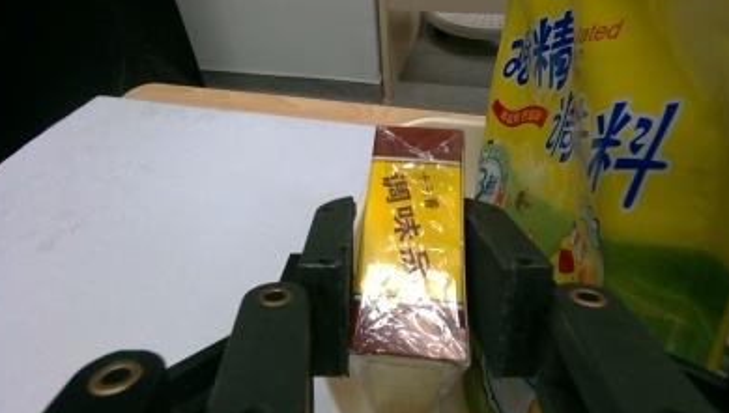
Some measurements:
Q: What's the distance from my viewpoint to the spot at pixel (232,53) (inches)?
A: approximately 59 in
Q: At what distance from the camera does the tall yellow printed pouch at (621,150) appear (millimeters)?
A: approximately 79 mm
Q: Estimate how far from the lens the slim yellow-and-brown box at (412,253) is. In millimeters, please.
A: approximately 90 mm
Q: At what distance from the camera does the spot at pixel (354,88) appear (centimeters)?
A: approximately 148 cm
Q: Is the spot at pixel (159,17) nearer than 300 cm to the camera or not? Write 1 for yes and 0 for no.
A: 1
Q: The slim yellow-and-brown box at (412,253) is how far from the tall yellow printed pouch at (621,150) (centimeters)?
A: approximately 5 cm
